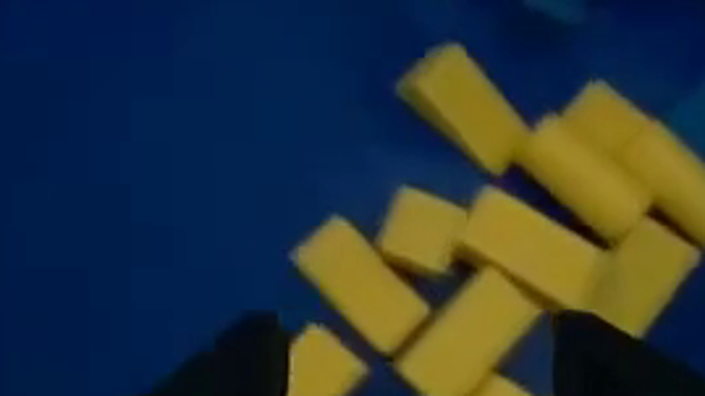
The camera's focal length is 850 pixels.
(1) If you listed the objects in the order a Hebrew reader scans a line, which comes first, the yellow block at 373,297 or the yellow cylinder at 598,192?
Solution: The yellow cylinder.
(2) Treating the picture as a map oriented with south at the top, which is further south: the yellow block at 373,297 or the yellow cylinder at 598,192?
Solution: The yellow cylinder.
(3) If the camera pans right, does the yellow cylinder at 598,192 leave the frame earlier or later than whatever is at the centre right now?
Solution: Later.
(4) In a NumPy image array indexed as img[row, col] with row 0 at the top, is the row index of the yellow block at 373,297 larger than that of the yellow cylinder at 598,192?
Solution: Yes.
